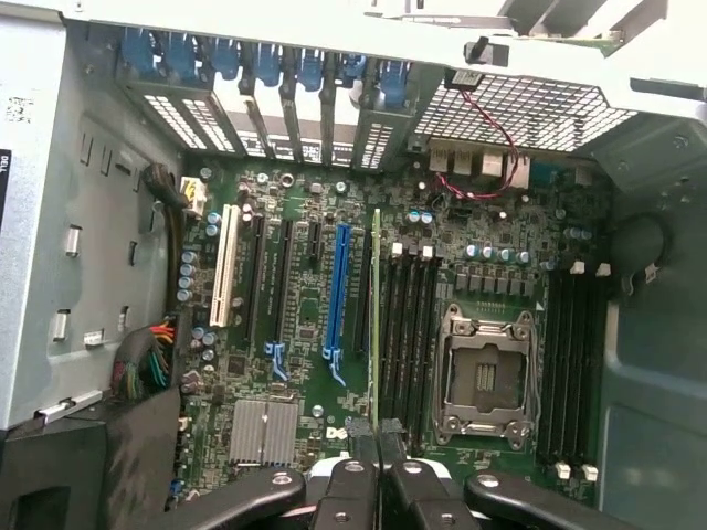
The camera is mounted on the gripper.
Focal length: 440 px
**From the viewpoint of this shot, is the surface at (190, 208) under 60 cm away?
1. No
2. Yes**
2. Yes

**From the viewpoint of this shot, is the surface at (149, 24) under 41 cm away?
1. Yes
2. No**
1. Yes

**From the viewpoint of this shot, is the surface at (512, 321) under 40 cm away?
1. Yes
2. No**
1. Yes

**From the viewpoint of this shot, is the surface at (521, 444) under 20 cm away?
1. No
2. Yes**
1. No

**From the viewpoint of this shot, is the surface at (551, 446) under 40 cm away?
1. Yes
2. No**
1. Yes

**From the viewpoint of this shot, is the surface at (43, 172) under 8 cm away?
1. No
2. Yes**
1. No

